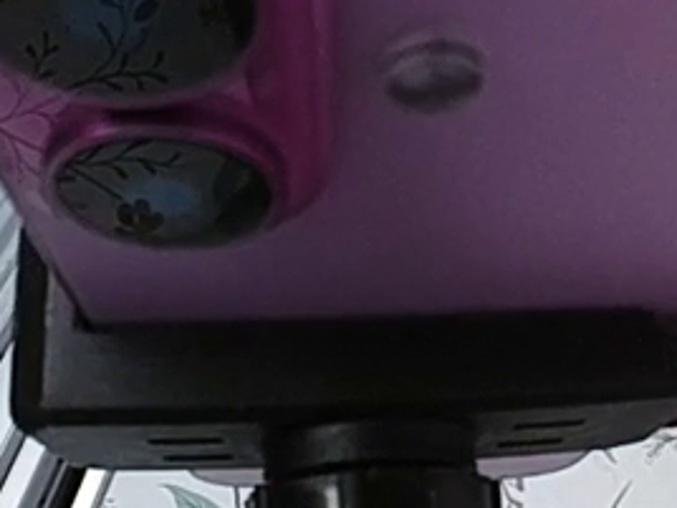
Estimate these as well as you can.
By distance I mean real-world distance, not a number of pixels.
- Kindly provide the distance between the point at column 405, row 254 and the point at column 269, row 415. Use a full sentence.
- The vector from the point at column 405, row 254 to the point at column 269, row 415 has a length of 2 centimetres.
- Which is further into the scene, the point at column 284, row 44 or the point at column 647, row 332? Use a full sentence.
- Between the point at column 284, row 44 and the point at column 647, row 332, the object deeper in the scene is the point at column 647, row 332.
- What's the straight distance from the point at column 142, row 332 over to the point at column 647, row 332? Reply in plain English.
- Straight-line distance, the point at column 142, row 332 to the point at column 647, row 332: 5 centimetres.
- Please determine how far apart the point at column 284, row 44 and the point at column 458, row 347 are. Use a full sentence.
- Taking depth into account, the point at column 284, row 44 and the point at column 458, row 347 are 4 centimetres apart.
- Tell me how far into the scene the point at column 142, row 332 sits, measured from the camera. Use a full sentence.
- The camera sees the point at column 142, row 332 at a depth of 8 centimetres.
